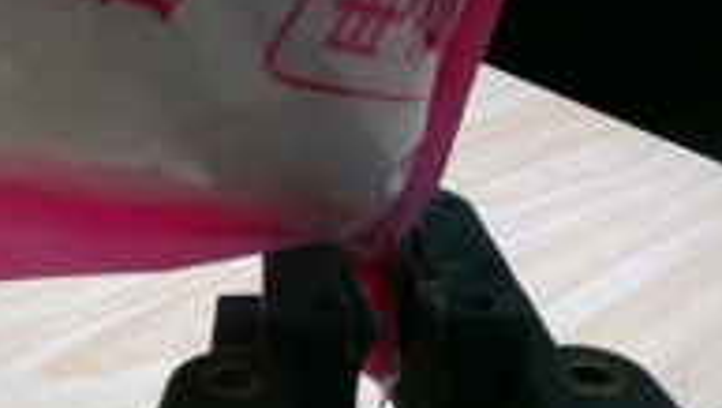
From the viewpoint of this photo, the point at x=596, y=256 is 10.2 in away.
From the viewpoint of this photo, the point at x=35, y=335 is 7.6 in away.
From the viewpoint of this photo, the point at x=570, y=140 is 13.1 in away.
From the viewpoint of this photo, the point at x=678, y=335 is 9.0 in away.
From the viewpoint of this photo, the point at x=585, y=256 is 10.2 in away.
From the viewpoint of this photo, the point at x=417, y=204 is 3.8 in away.
